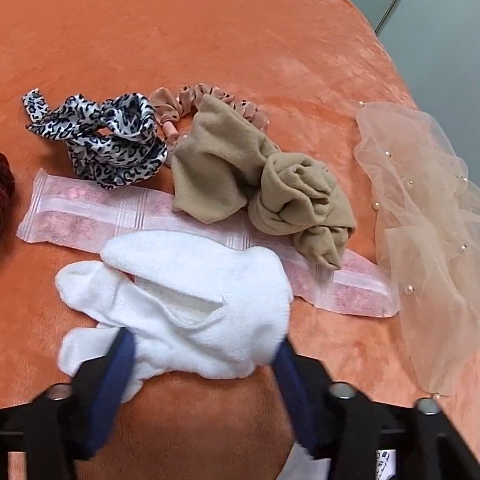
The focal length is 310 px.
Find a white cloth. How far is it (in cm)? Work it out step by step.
Pixel: (204, 309)
Opposite edges: (154, 230), (183, 371)
Size in pixels = √((183 − 154)² + (371 − 230)²) = 144 px
Physical size ≈ 5.9 cm
Distance = focal length × physical size / size in pixels = 310 × 5.9 / 144 = 12.7 cm
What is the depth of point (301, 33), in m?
0.276
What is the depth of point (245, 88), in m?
0.206
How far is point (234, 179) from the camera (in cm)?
12.8
